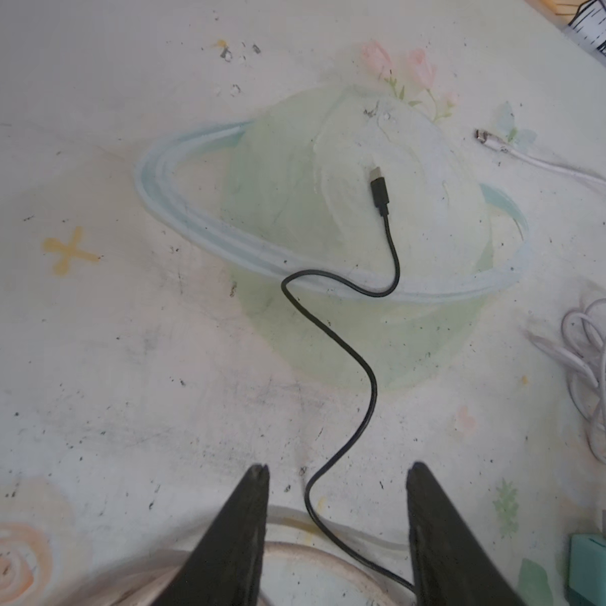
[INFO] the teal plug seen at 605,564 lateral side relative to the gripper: Right
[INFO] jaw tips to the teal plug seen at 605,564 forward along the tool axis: 6 centimetres
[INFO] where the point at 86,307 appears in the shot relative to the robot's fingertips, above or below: Above
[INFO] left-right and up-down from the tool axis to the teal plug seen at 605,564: 18 centimetres right and 17 centimetres down
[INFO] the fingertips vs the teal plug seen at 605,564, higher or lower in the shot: Higher
